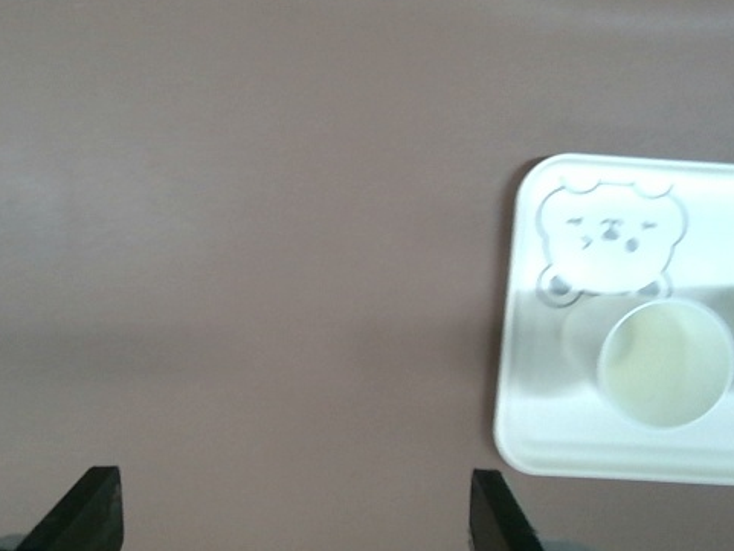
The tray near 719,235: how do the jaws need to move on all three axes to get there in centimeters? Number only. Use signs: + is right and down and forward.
[27.6, -6.9, 24.7]
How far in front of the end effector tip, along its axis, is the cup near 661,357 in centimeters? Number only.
22.6
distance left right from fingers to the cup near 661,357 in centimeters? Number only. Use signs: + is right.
22.8
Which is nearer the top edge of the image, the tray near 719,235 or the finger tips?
the tray near 719,235
